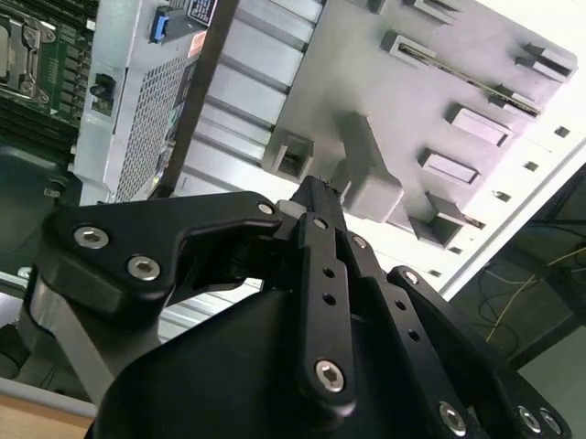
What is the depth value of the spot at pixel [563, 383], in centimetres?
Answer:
Roughly 153.8 centimetres
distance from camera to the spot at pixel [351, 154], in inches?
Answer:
Roughly 11.5 inches
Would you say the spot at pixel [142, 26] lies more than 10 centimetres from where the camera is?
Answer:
Yes
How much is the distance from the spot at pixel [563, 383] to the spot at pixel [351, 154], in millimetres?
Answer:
Roughly 1840 millimetres
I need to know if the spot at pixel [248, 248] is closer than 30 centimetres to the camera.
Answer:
Yes
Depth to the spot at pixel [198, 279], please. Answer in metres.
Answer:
Roughly 0.102 metres
